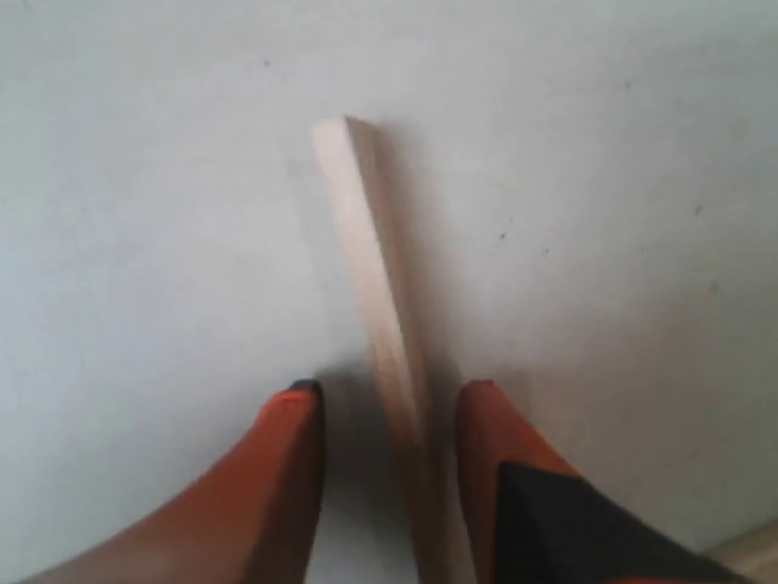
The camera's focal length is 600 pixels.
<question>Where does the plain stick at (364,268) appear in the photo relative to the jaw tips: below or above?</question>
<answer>above</answer>
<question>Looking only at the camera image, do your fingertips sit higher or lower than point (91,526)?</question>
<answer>higher</answer>
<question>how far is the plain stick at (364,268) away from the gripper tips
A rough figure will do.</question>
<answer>3 centimeters</answer>
